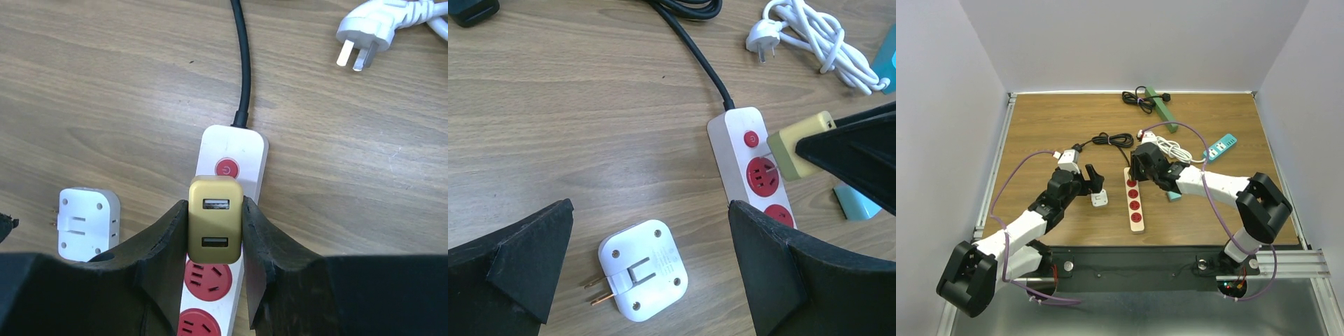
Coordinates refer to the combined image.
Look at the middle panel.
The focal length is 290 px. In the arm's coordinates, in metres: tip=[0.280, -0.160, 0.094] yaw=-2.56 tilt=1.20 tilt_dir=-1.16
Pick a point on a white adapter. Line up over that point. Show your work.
White adapter: pixel (643, 269)
Where the gripper would land: (610, 222)
Error right in the image ≈ 0.022 m
Error up in the image ≈ -0.036 m
Image right, in the arm's axes = (cos(yaw), sin(yaw)) = (cos(-2.56), sin(-2.56)) = (-0.836, -0.549)
Image up, in the arm's axes = (-sin(yaw), cos(yaw)) = (0.549, -0.836)
Move = error right × image right + error up × image up = 0.022 × (-0.836, -0.549) + (-0.036) × (0.549, -0.836) = (-0.038, 0.018) m
Goal = tip + move = (0.280, -0.160) + (-0.038, 0.018) = (0.242, -0.142) m
Distance to move = √((-0.038)² + 0.018²) = 0.042 m
Already lined up (within 0.02 m)? 0.042 ≥ 0.02, so no
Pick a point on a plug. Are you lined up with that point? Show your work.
Plug: pixel (784, 150)
Where the gripper would land: (610, 222)
Error right in the image ≈ 0.116 m
Error up in the image ≈ 0.052 m
Image right, in the arm's axes = (cos(yaw), sin(yaw)) = (cos(-2.56), sin(-2.56)) = (-0.836, -0.549)
Image up, in the arm's axes = (-sin(yaw), cos(yaw)) = (0.549, -0.836)
Move = error right × image right + error up × image up = 0.116 × (-0.836, -0.549) + 0.052 × (0.549, -0.836) = (-0.068, -0.107) m
Goal = tip + move = (0.280, -0.160) + (-0.068, -0.107) = (0.212, -0.267) m
Distance to move = √((-0.068)² + (-0.107)²) = 0.127 m
Lined up (within 0.02 m)? 0.127 ≥ 0.02, so no
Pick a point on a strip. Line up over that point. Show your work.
Strip: pixel (738, 126)
Where the gripper would land: (610, 222)
Error right in the image ≈ 0.105 m
Error up in the image ≈ 0.087 m
Image right, in the arm's axes = (cos(yaw), sin(yaw)) = (cos(-2.56), sin(-2.56)) = (-0.836, -0.549)
Image up, in the arm's axes = (-sin(yaw), cos(yaw)) = (0.549, -0.836)
Move = error right × image right + error up × image up = 0.105 × (-0.836, -0.549) + 0.087 × (0.549, -0.836) = (-0.040, -0.130) m
Goal = tip + move = (0.280, -0.160) + (-0.040, -0.130) = (0.240, -0.290) m
Distance to move = √((-0.040)² + (-0.130)²) = 0.136 m
Already lined up (within 0.02 m)? 0.136 ≥ 0.02, so no
